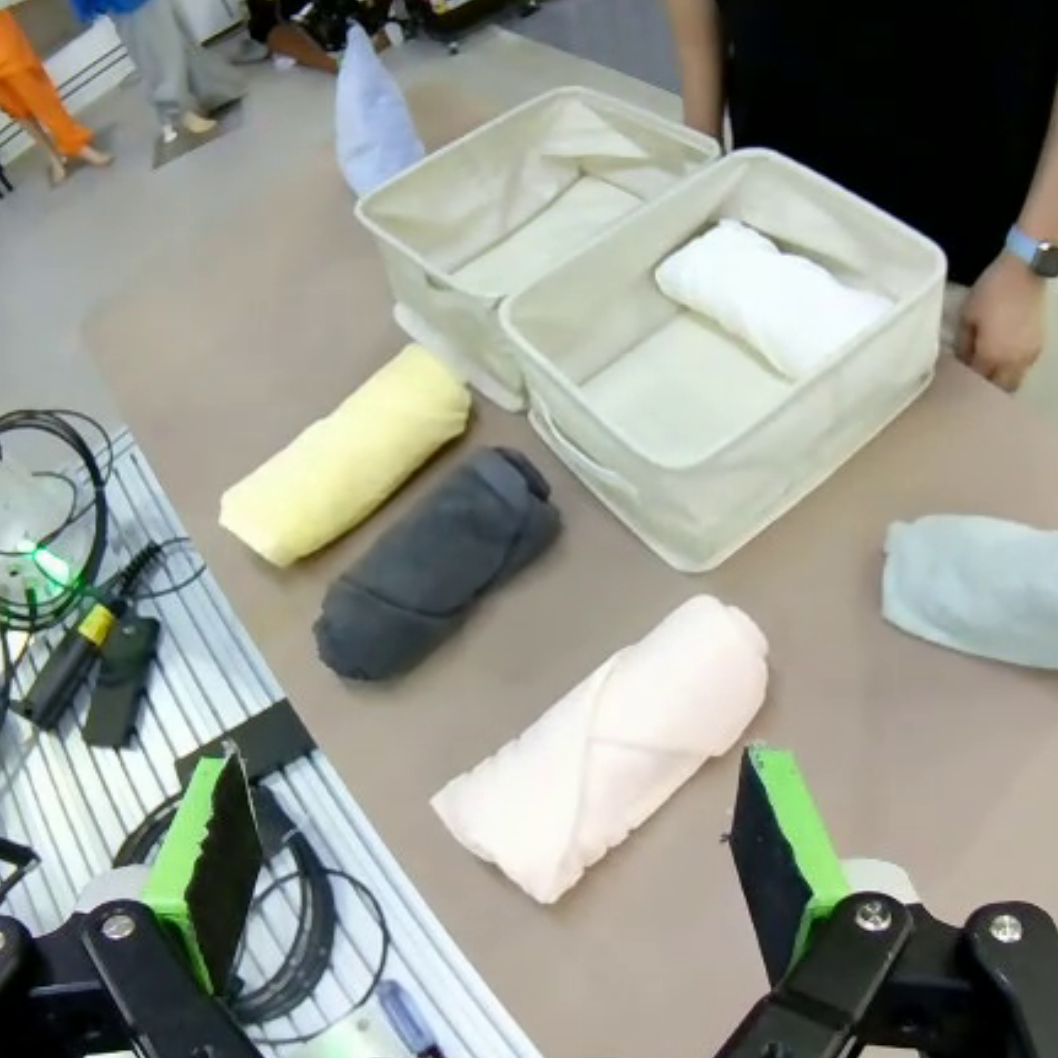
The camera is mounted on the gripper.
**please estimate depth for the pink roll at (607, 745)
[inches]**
The pink roll at (607, 745) sits about 20.2 inches away.

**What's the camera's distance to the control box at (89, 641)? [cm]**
Roughly 91.8 centimetres.

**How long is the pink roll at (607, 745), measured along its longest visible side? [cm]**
It measures roughly 22.0 centimetres.

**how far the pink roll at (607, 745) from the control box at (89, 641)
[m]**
It comes to 0.664 metres.

